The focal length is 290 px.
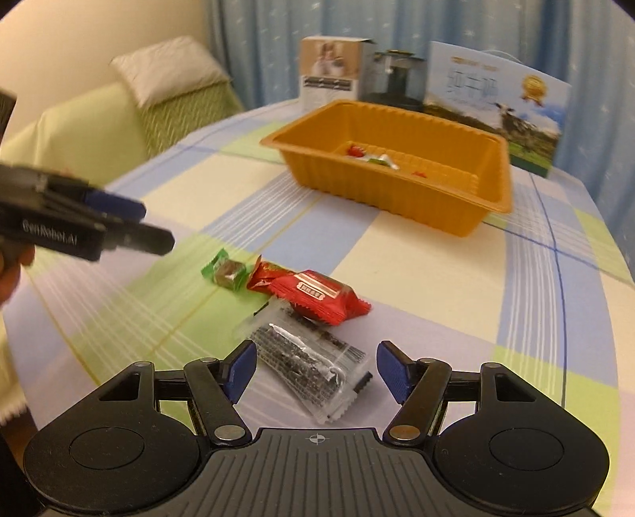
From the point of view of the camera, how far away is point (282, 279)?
0.609 feet

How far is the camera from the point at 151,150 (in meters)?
1.114

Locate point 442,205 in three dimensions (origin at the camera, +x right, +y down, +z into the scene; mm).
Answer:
(119, -51, 267)

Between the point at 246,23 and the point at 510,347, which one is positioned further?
the point at 246,23

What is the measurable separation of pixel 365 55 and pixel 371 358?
1.920ft

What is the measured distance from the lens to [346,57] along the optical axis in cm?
51.0

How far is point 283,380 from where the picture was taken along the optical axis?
17.7cm

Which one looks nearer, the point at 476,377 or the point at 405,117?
the point at 476,377

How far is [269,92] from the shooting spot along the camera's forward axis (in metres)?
1.221

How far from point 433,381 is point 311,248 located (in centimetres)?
20.7

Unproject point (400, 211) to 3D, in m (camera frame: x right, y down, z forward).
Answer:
(0.088, -0.050, 0.310)

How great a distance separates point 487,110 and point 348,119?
0.268 metres

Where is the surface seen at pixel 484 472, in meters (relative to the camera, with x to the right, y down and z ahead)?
(0.032, 0.039, 0.039)

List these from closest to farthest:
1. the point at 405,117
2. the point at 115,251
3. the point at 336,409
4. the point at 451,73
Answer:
the point at 336,409
the point at 115,251
the point at 405,117
the point at 451,73

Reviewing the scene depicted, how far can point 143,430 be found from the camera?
0.049 m

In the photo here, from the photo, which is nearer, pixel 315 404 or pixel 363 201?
pixel 315 404

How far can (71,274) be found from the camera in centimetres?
24.7

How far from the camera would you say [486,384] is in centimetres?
7.0

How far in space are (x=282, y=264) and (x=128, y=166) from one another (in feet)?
4.196

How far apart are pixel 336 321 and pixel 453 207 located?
17.2 cm

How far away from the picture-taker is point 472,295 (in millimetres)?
231

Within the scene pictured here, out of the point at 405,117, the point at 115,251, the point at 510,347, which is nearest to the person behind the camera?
the point at 510,347

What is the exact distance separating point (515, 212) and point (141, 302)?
0.442 m
